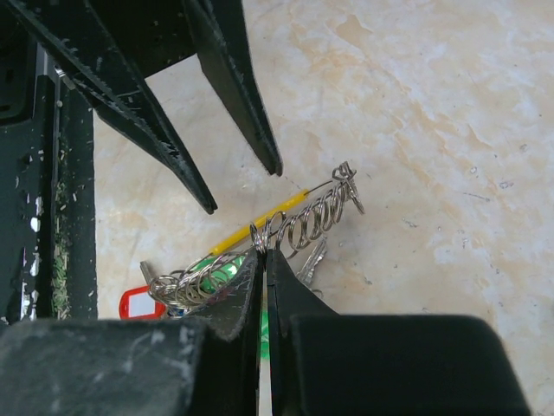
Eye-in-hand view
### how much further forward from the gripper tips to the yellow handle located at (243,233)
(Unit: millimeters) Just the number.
64

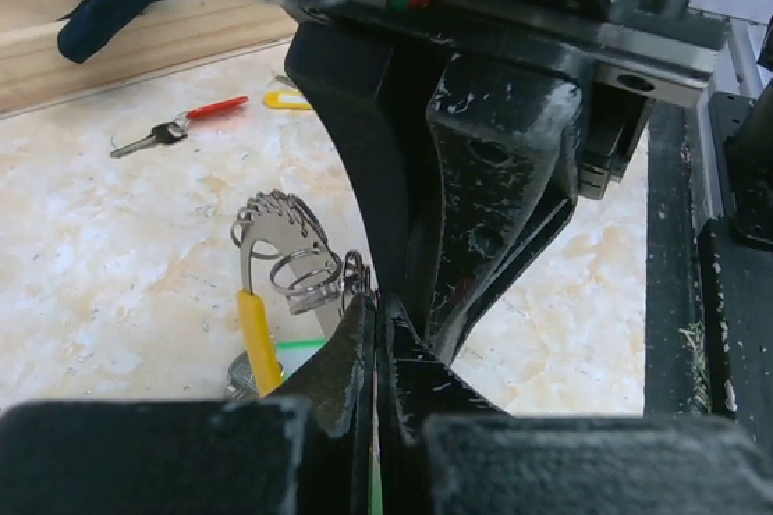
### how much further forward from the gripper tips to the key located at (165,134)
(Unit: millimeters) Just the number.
220

